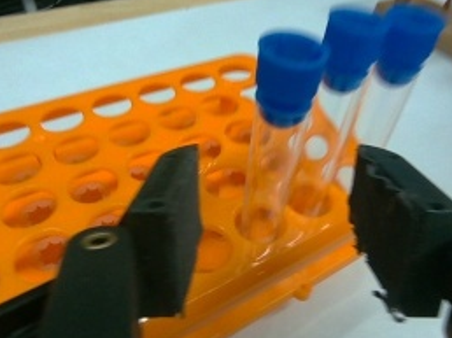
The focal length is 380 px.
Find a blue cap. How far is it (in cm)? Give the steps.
Pixel: (291, 56)
Opposite edges: (285, 127), (295, 35)
Size in pixels = sqrt((295 - 285)^2 + (127 - 35)^2) = 93 px
True size ≈ 2.2 cm
Distance from the camera = focal length * true size / size in pixels = 380 * 2.2 / 93 = 9.0 cm
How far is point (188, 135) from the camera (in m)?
0.166
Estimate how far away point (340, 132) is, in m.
0.121
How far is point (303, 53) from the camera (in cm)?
8.9
